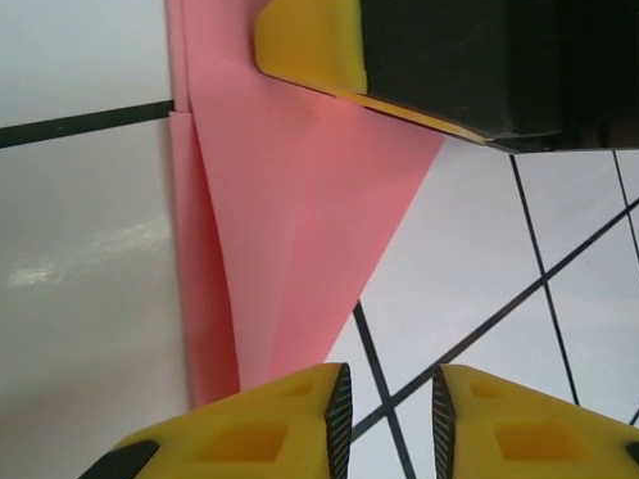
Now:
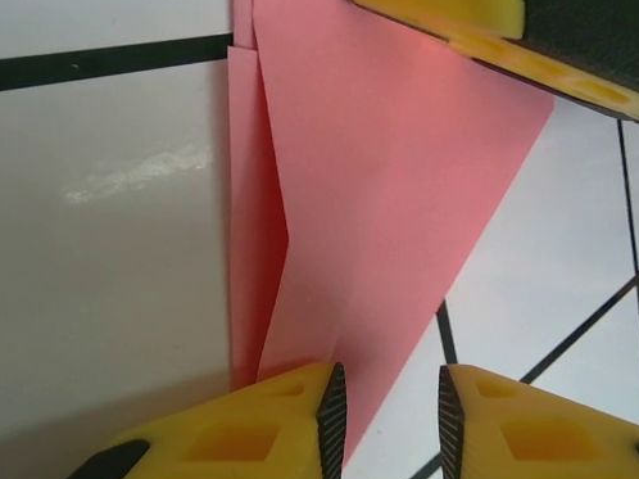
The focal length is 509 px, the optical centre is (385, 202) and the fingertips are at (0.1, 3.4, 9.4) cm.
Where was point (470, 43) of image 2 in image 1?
[345, 94]
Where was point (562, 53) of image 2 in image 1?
[395, 101]
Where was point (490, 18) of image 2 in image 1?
[345, 81]
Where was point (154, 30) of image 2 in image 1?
[115, 100]
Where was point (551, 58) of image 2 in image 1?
[392, 104]
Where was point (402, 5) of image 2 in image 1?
[296, 75]
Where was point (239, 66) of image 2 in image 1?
[179, 125]
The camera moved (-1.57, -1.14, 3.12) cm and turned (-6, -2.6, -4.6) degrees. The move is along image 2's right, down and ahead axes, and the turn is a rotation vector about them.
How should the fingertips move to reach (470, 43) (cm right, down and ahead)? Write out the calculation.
Match in image 1: (345, 94)
Lens distortion: small
With the camera's turn undone = (345, 94) rotated by (6, 2.6, 4.6) degrees = (379, 35)
Disparity in x = 379 - 470 = -91 px
Pixels from centre = 379 - 385 = -6 px
Depth = (focal length * move right - pixels from centre * move ahead) / disparity = (509 * (-1.57) - (-6) * 3.12) / (-91) = (-799.13 - (-18.72)) / (-91) = -780.41 / (-91) = 8.6 cm
Right of the camera = (x - centre x) * depth / focal length = (470 - 385) * 8.6 / 509 = 1.4 cm
Down from the camera = (y - centre y) * depth / focal length = (43 - 202) * 8.6 / 509 = -2.7 cm
From the fingertips = (right, down, depth) - fingertips = (1.4, -2.7, 8.6) - (0.1, 3.4, 9.4) = (1.3, -6.1, -0.8) cm
If I closed now, would that point be between the fingertips? no
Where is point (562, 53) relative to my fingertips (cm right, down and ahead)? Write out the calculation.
Match in image 1: (395, 101)
Lens distortion: small
With the camera's turn undone = (395, 101) rotated by (6, 2.6, 4.6) degrees = (429, 46)
Disparity in x = 429 - 562 = -133 px
Pixels from centre = 429 - 385 = 44 px
Depth = (focal length * move right - pixels from centre * move ahead) / disparity = (509 * (-1.57) - 44 * 3.12) / (-133) = (-799.13 - 137.28) / (-133) = -936.41 / (-133) = 7.0 cm
Right of the camera = (x - centre x) * depth / focal length = (562 - 385) * 7.0 / 509 = 2.4 cm
Down from the camera = (y - centre y) * depth / focal length = (53 - 202) * 7.0 / 509 = -2.0 cm
From the fingertips = (right, down, depth) - fingertips = (2.4, -2.0, 7.0) - (0.1, 3.4, 9.4) = (2.3, -5.4, -2.4) cm
If I closed now, would that point be between the fingertips? no
